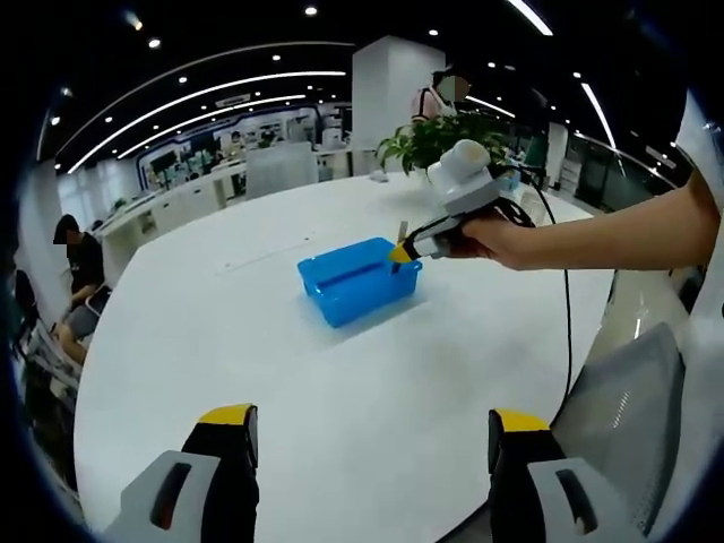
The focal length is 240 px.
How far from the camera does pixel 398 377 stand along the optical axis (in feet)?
0.913

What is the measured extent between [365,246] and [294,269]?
0.496 ft

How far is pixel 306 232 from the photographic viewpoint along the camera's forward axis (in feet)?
1.936

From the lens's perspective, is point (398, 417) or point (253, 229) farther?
point (253, 229)

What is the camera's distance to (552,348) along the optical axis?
29.4cm

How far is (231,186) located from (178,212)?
1.737 metres

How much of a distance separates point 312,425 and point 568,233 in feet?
1.132

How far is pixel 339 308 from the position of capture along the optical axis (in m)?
0.318

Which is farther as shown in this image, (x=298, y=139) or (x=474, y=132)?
(x=298, y=139)

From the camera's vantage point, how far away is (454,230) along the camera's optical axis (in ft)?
0.867

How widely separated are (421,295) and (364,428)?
236 millimetres

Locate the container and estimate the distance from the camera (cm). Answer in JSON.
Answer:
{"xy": [352, 282], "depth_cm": 41.8}

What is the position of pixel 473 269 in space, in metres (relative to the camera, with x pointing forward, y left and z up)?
(0.458, -0.201, 0.043)

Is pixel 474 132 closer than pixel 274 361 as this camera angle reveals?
No

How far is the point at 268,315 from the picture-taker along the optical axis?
0.359 meters

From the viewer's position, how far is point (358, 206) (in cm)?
73.2

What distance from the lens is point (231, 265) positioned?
1.575ft

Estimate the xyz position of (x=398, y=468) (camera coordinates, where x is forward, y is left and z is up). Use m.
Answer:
(0.190, -0.024, -0.178)
